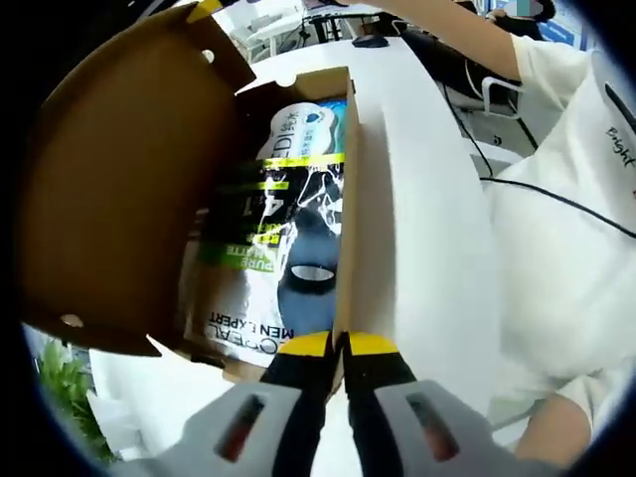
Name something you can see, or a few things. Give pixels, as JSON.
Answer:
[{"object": "white shirt", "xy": [567, 228]}]

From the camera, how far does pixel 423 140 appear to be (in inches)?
9.17

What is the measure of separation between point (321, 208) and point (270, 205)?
0.040m

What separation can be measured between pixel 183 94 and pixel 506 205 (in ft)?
1.225

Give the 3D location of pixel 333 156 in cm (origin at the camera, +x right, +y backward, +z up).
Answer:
(0.1, -16.0, 6.9)

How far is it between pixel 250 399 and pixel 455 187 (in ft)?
0.827

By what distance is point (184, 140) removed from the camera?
0.477 feet

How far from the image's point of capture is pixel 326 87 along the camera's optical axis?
20.0cm

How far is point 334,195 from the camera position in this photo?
151 millimetres

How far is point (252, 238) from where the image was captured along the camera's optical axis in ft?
0.487

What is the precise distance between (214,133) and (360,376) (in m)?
0.253

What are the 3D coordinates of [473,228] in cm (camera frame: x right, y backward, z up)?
(14.8, -18.3, 1.4)

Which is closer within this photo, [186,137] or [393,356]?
[393,356]

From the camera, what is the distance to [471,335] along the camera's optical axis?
149 millimetres

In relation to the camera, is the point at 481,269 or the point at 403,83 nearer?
the point at 481,269

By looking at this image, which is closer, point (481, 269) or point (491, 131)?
point (481, 269)

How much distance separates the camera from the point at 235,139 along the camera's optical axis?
219mm

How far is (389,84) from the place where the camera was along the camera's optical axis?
29.3cm
